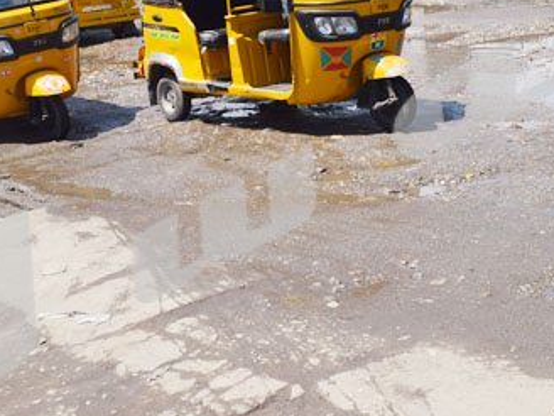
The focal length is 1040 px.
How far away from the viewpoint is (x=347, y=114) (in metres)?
11.0

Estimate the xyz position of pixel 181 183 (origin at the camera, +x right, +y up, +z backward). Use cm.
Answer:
(-81, 21, -895)

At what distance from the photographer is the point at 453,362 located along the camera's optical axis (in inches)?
199

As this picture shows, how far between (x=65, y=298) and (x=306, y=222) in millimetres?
1895

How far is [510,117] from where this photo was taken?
9.84 metres

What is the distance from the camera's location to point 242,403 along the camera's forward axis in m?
4.94

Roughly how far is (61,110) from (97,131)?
1.77ft

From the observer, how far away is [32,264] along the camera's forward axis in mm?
7180

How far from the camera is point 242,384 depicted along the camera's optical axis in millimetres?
5117

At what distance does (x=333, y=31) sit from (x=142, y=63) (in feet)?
10.4

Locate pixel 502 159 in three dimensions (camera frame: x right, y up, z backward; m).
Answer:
(1.87, 0.40, -8.48)

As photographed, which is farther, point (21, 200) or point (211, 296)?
point (21, 200)

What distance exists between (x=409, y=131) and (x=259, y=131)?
5.55 feet

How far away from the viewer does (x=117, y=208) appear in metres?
8.36

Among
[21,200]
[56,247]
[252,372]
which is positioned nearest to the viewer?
[252,372]

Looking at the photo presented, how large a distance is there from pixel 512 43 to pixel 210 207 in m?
7.30

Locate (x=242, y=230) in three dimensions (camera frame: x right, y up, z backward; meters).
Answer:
(-0.25, -0.16, -7.51)

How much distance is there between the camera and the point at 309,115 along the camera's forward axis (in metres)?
11.1

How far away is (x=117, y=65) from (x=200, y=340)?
10.7 meters

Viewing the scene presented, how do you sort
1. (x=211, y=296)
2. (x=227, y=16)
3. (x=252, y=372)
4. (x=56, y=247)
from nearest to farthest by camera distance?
(x=252, y=372) < (x=211, y=296) < (x=56, y=247) < (x=227, y=16)

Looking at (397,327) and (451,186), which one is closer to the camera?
(397,327)

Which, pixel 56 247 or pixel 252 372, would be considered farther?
pixel 56 247

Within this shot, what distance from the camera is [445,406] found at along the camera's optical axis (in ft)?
15.3
